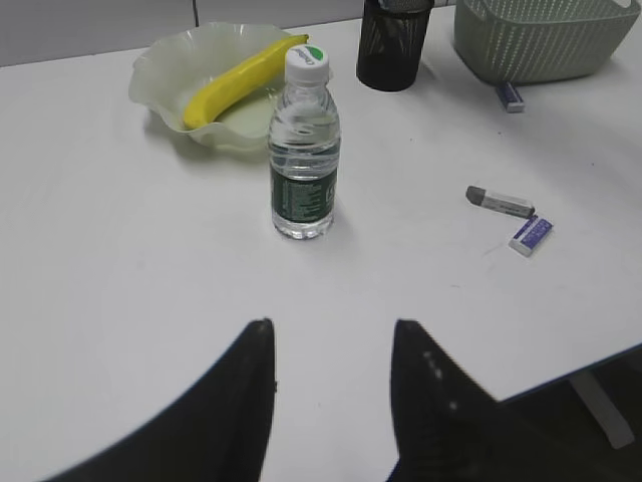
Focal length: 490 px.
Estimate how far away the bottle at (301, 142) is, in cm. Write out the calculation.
Actual size ≈ 5.6 cm
Endpoints: (268, 142), (340, 142)
Apparent size = 340 - 268 = 72 px
Depth = focal length * actual size / apparent size = 490 * 5.6 / 72 = 38.1 cm
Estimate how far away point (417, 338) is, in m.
0.10
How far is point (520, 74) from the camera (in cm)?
61.8
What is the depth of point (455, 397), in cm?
8.3
